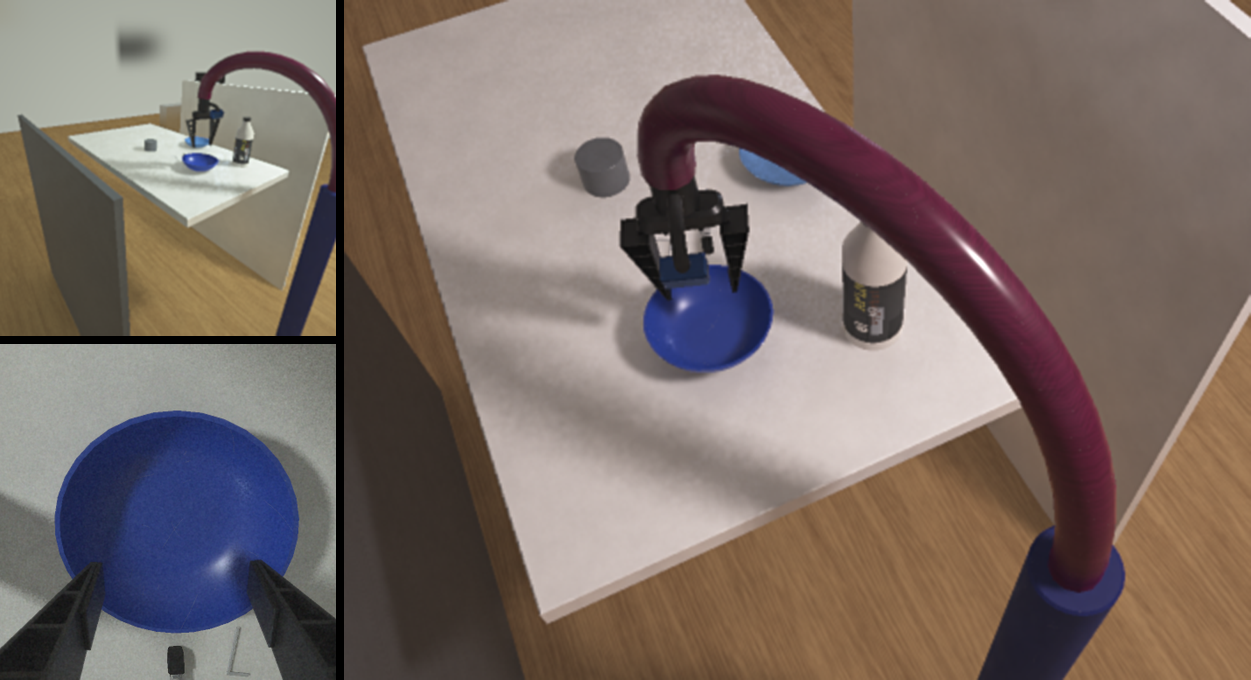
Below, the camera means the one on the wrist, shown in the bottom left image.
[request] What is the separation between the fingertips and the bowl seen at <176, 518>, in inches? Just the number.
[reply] 4
